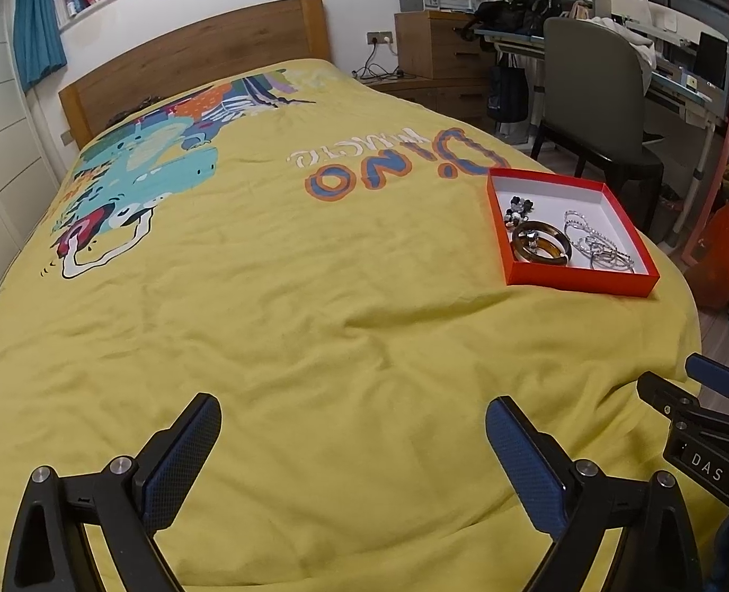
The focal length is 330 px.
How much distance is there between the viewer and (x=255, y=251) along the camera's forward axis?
39.1cm

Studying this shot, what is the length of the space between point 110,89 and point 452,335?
204.4 centimetres

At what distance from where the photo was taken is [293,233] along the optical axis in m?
0.408

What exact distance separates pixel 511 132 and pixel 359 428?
6.958 ft

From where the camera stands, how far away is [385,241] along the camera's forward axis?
0.386 metres

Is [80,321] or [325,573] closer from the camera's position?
[325,573]

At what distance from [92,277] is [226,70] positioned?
1544 millimetres

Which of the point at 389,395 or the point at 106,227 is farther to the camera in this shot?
the point at 106,227

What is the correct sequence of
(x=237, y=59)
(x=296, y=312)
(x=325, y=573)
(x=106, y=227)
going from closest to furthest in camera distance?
(x=325, y=573) < (x=296, y=312) < (x=106, y=227) < (x=237, y=59)

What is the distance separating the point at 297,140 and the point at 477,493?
2.396 feet

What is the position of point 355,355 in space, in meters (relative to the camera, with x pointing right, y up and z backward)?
(-0.007, -0.052, -0.280)

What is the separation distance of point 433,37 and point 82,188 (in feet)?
5.823

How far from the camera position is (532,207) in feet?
1.378

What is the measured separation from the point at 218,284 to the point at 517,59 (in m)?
2.008

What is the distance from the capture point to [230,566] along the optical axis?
0.526 ft

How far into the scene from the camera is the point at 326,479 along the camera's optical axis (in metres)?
0.207

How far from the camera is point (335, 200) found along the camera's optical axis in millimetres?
454

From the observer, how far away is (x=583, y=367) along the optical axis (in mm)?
234

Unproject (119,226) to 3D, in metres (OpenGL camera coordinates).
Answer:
(-0.489, 0.144, -0.508)

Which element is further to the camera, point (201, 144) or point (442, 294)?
point (201, 144)

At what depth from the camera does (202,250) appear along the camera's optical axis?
16.12 inches

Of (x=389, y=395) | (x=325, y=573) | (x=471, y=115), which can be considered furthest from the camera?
(x=471, y=115)

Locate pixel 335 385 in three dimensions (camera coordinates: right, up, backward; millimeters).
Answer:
(-24, -73, -261)
